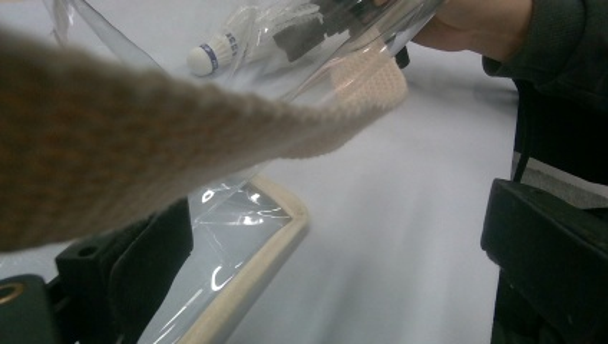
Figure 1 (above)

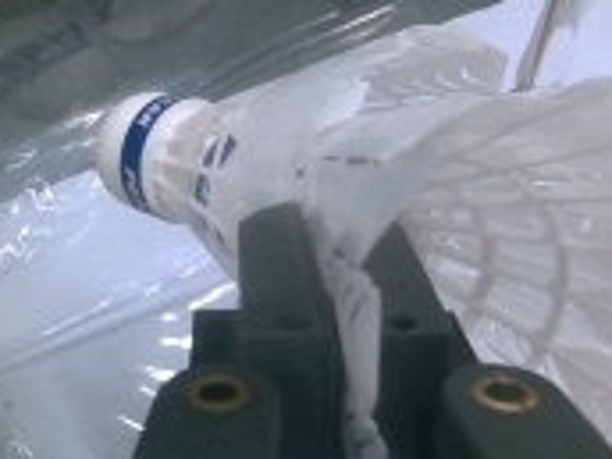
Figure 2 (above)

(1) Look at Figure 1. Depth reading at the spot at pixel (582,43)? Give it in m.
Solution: 0.278 meters
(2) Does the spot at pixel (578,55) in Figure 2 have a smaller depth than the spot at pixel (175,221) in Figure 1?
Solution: no
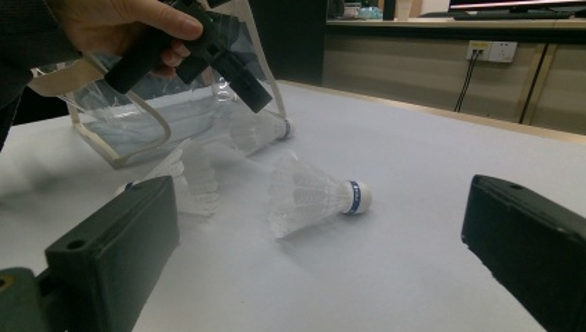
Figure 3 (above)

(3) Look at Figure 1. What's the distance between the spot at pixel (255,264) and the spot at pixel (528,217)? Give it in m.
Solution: 0.114 meters
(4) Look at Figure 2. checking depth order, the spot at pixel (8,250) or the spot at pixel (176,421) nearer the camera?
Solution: the spot at pixel (176,421)
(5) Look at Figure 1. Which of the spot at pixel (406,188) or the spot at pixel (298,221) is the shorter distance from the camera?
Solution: the spot at pixel (298,221)
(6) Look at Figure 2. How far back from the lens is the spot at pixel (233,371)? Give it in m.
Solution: 0.073 meters
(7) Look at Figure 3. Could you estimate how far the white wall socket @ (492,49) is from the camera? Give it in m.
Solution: 1.337 meters
